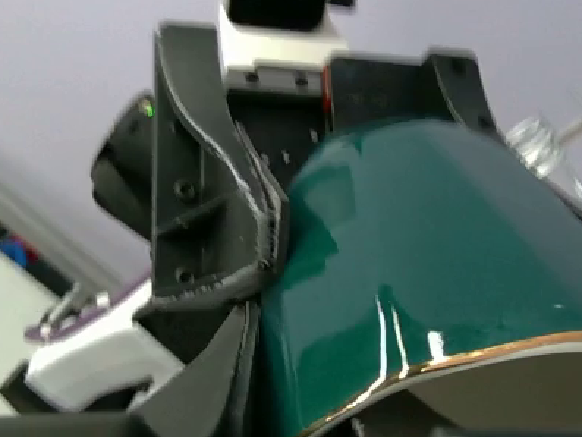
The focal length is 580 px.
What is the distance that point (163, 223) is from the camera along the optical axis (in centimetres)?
18.5

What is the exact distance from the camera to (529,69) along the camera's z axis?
56.3 cm

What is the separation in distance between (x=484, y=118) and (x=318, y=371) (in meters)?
0.165

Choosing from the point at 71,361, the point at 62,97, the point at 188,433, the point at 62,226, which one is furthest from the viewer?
the point at 62,226

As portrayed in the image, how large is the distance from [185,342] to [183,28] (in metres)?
0.205

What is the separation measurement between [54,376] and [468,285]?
0.437m

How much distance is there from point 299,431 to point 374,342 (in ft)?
0.053

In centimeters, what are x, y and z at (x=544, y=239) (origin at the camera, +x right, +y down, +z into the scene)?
(4.3, 0.4, 9.7)

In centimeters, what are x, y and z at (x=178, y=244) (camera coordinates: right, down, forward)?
(-3.6, 0.8, 18.5)

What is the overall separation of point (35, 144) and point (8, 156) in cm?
4.5

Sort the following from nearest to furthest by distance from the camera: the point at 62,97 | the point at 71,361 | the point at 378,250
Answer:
the point at 378,250
the point at 71,361
the point at 62,97

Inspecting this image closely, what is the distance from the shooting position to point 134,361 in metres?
0.404

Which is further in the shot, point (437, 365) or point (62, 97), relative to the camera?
point (62, 97)

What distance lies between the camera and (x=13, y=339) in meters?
2.523

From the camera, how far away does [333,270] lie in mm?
100

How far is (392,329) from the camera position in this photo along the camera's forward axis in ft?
0.264

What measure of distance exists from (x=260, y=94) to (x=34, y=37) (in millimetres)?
532

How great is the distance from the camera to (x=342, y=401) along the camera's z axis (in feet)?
0.248

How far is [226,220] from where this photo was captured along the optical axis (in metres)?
0.163

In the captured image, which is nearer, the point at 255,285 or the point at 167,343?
the point at 255,285

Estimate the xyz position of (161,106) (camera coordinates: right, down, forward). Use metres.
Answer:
(-0.044, -0.038, 0.197)

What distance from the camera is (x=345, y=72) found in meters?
0.219

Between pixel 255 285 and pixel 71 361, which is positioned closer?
pixel 255 285
